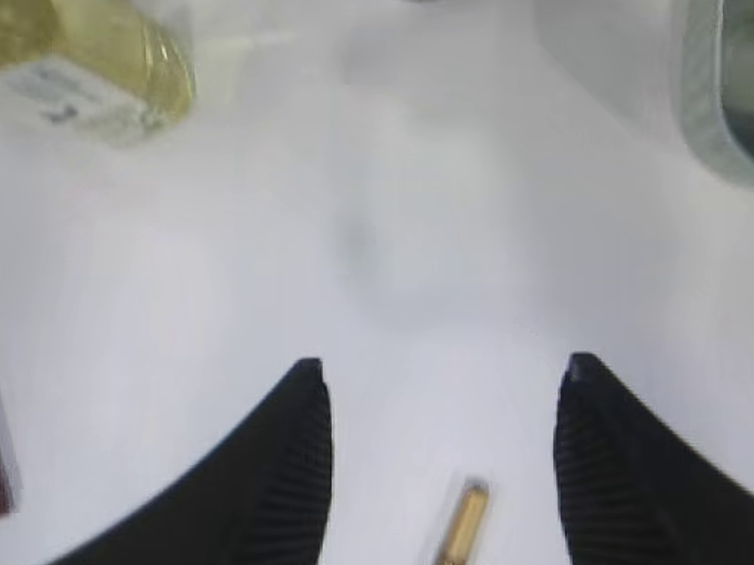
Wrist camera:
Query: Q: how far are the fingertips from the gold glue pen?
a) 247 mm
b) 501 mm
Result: a
